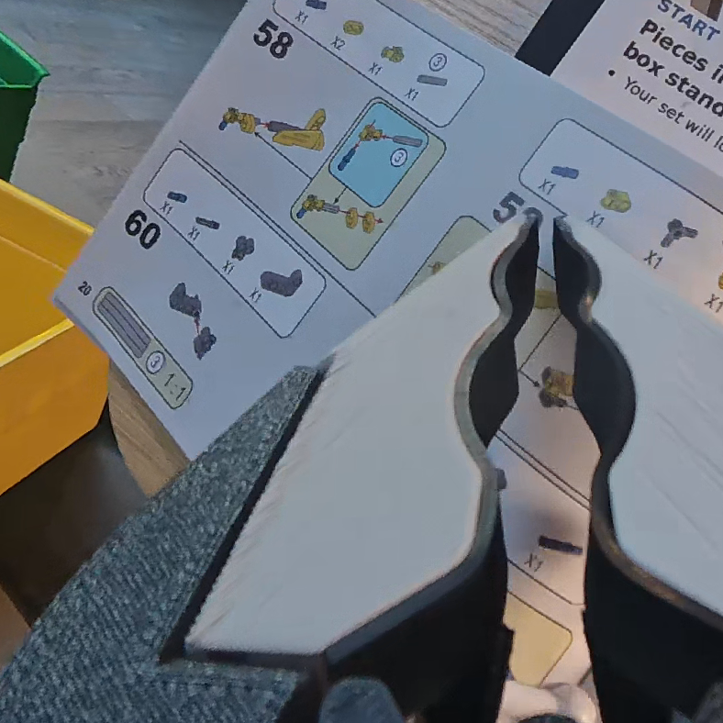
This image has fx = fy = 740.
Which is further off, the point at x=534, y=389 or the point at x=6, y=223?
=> the point at x=6, y=223
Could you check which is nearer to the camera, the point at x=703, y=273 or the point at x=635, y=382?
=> the point at x=635, y=382
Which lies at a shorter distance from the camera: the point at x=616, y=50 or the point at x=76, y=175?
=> the point at x=616, y=50
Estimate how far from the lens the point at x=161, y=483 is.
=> around 8.8 inches
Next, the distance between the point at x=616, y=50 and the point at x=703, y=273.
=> around 2.5 inches
